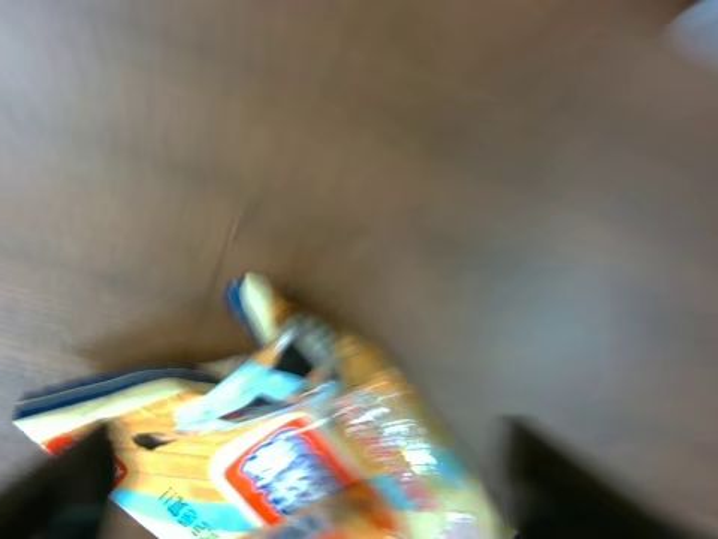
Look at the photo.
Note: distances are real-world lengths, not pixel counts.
Q: Checking: how far is the point at column 661, row 322 from the point at column 223, row 436?
A: approximately 23 centimetres
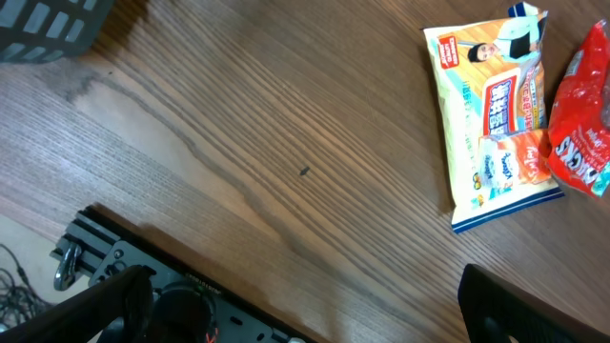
Q: Checking: how far is the point at column 58, row 20 from the point at column 554, row 128?
A: approximately 44 centimetres
